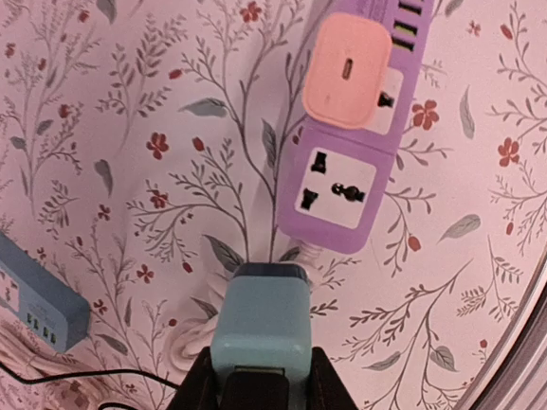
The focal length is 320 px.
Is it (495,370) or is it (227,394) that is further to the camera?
(495,370)

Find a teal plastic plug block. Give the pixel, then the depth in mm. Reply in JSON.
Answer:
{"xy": [261, 324], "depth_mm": 81}

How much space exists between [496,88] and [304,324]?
0.18 m

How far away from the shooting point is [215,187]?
0.20 meters

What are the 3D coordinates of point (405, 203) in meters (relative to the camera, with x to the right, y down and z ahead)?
(0.079, -0.001, 0.183)

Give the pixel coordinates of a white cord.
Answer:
[192, 339]

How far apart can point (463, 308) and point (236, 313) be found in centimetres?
17.8

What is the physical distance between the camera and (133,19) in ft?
0.61

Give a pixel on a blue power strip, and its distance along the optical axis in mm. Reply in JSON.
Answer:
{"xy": [17, 286], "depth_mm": 212}

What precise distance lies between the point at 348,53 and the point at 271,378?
0.11m

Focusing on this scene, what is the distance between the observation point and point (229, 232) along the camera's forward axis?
203 millimetres

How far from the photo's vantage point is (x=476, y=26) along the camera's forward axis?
15.5 centimetres

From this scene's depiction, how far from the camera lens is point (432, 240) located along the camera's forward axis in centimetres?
18.4

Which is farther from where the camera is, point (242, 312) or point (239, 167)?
point (239, 167)

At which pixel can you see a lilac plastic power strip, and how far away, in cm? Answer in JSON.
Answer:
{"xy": [344, 162], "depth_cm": 15.5}

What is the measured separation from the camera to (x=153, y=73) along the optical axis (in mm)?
192

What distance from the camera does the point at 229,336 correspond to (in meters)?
0.08

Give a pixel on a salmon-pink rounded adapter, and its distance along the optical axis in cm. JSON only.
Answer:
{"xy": [346, 69], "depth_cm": 10.8}

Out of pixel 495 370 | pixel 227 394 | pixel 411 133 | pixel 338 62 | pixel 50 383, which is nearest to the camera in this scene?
pixel 227 394

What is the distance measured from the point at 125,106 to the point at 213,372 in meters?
0.18

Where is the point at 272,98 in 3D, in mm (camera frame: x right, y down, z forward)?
(0, -63, 184)

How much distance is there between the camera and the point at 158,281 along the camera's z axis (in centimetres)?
21.9
